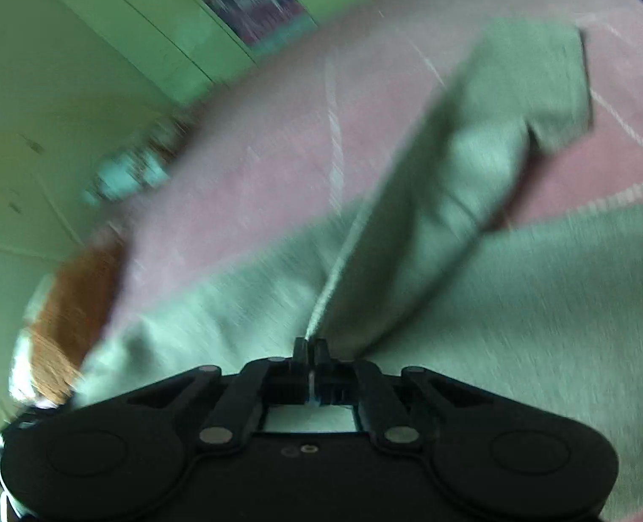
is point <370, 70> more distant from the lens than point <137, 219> No.
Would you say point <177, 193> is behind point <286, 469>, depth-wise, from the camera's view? Yes.
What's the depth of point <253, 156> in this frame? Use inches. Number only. 20.2
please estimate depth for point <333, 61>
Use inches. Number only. 22.4
